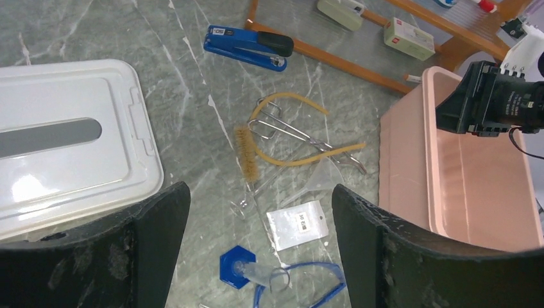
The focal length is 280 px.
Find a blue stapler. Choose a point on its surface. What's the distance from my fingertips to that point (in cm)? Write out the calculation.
Where the fingertips would meet: pixel (259, 188), depth ≈ 14.9 cm
Blue stapler: pixel (261, 48), depth ≈ 46.9 cm
Ahead = object depth - fingertip depth = 46.9 - 14.9 = 32.0 cm
Right of the fingertips ≈ -1.1 cm
Down from the fingertips ≈ -19.9 cm
Distance = √(ahead² + right² + down²) = √(32.0² + (-1.1)² + (-19.9)²) = 37.7 cm
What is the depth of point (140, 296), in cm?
9.4
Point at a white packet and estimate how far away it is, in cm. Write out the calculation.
Pixel: (299, 227)
Edges: (293, 206), (302, 242)
Apparent span = √((302 - 293)² + (242 - 206)²) = 37 px
Actual span ≈ 5.7 cm
Depth = focal length × actual span / apparent span = 280 × 5.7 / 37 = 43.1 cm
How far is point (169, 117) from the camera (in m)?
0.42
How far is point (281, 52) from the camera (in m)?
0.48
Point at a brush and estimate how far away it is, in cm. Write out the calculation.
Pixel: (242, 131)
Edges: (242, 125), (254, 183)
Apparent span = √((254 - 242)² + (183 - 125)²) = 59 px
Actual span ≈ 9.3 cm
Depth = focal length × actual span / apparent span = 280 × 9.3 / 59 = 44.1 cm
